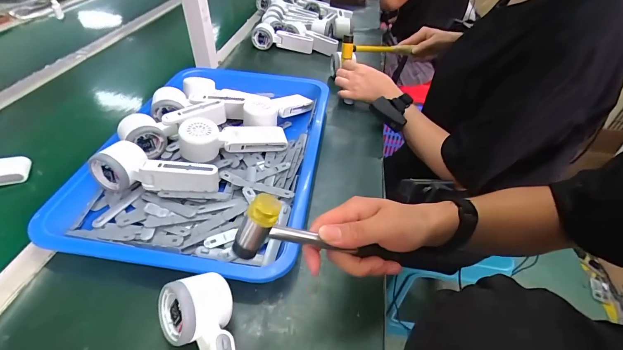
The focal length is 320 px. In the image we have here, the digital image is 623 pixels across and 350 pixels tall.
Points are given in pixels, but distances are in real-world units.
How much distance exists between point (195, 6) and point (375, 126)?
1.521 feet

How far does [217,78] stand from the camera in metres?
0.694

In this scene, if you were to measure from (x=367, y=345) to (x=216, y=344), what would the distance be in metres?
0.152

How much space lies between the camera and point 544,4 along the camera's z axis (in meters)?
0.440

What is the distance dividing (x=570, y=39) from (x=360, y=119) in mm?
341

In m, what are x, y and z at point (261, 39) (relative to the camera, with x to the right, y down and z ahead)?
(-0.137, -0.375, 0.877)

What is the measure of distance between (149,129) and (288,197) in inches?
9.33

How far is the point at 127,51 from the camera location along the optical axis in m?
1.162

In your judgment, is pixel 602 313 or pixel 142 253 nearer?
pixel 142 253

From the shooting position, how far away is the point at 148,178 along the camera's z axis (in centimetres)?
44.0

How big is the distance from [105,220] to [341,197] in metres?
0.328

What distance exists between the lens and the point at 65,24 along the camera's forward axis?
119.4cm

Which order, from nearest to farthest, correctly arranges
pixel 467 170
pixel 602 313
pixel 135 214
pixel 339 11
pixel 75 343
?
1. pixel 75 343
2. pixel 135 214
3. pixel 467 170
4. pixel 339 11
5. pixel 602 313

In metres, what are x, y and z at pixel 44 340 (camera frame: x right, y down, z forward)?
(-0.270, 0.168, 0.323)

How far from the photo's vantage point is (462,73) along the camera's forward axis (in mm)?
522

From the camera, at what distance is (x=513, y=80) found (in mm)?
447

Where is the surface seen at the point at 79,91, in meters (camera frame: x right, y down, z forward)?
(-0.733, -0.264, 1.007)

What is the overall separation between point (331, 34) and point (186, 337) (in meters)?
0.906

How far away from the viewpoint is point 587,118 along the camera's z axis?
0.458 metres

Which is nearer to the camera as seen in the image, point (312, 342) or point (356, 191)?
point (312, 342)

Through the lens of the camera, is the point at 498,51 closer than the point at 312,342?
No

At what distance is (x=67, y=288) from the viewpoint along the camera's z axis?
0.363 m

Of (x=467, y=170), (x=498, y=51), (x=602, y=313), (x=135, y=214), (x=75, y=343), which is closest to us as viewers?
(x=75, y=343)
